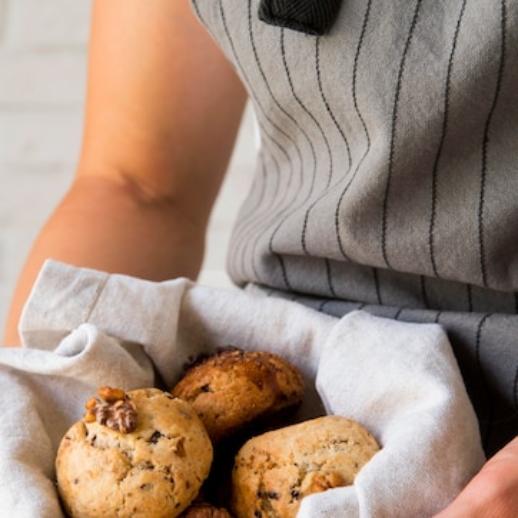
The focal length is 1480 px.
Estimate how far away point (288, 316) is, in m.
0.764
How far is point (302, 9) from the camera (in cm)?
70.9
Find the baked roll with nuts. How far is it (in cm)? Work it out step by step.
Pixel: (132, 462)
Edge pixels: (67, 514), (195, 412)
Apparent size = sqrt((195 - 67)^2 + (514 - 412)^2) = 164 px
True size ≈ 7.4 cm
Depth = focal length * true size / apparent size = 1480 * 7.4 / 164 = 66.8 cm
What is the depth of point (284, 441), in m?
0.685
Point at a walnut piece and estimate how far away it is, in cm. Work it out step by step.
Pixel: (112, 409)
Edge pixels: (89, 399), (136, 421)
Apparent size = sqrt((136 - 89)^2 + (421 - 399)^2) = 52 px
True size ≈ 2.4 cm
Depth = focal length * true size / apparent size = 1480 * 2.4 / 52 = 68.3 cm
